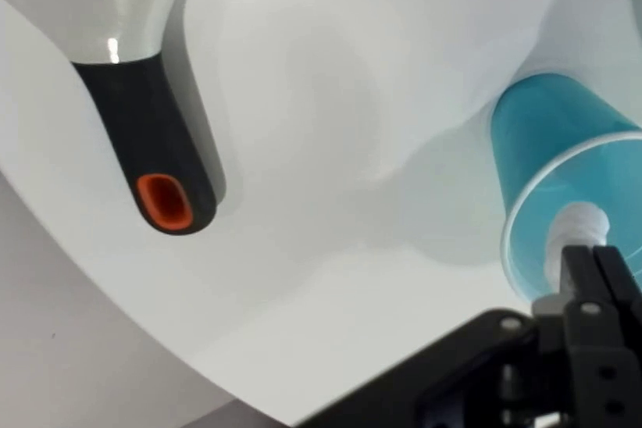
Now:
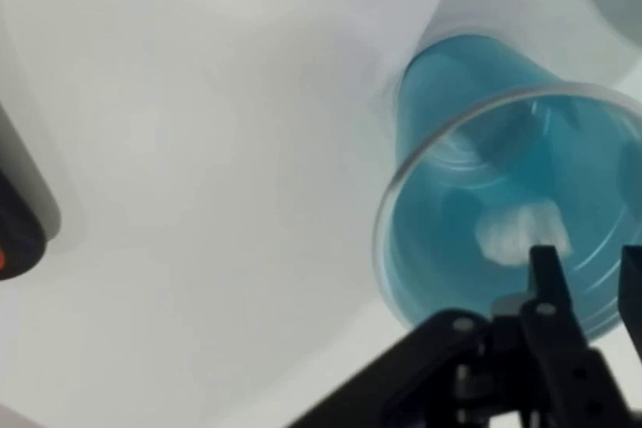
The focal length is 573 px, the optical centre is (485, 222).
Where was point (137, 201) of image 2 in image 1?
[283, 181]
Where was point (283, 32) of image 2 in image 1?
[414, 62]
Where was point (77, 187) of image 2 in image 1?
[242, 167]
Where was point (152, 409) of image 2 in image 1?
[261, 349]
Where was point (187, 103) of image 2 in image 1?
[334, 110]
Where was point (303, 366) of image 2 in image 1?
[382, 324]
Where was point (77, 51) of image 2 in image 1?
[264, 67]
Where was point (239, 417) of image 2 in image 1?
[326, 362]
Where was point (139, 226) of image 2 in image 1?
[280, 200]
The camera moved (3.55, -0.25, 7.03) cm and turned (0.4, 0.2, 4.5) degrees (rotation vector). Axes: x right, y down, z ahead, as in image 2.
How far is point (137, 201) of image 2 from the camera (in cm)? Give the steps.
In image 1: (283, 181)
Lens distortion: small
With the camera's turn undone = (283, 181) rotated by (-0.4, -0.2, -4.5) degrees = (278, 201)
Shift in x = 278 − 137 = 141 px
Pixels from centre = 278 − 485 = -207 px
Depth = (focal length × move right − pixels from centre × move ahead) ÷ shift = (573 × 3.55 − (-207) × 7.03) ÷ 141 = (2034.15 − (-1455.21)) ÷ 141 = 3489.36 ÷ 141 = 24.7 cm
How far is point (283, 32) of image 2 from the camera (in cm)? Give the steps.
In image 1: (414, 62)
Lens distortion: small
With the camera's turn undone = (414, 62) rotated by (-0.4, -0.2, -4.5) degrees = (400, 72)
Shift in x = 400 − 283 = 117 px
Pixels from centre = 400 − 485 = -85 px
Depth = (focal length × move right − pixels from centre × move ahead) ÷ shift = (573 × 3.55 − (-85) × 7.03) ÷ 117 = (2034.15 − (-597.55)) ÷ 117 = 2631.7 ÷ 117 = 22.5 cm
